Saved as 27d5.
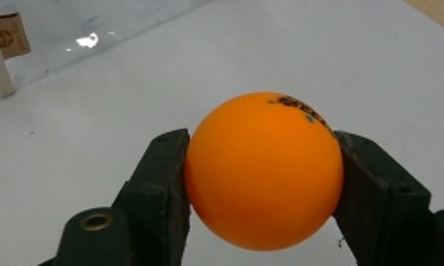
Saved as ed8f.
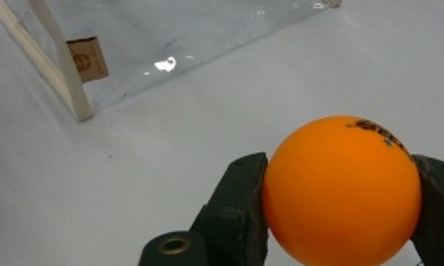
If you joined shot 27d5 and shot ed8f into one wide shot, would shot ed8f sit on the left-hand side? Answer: Yes
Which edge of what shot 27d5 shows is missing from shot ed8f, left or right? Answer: Right
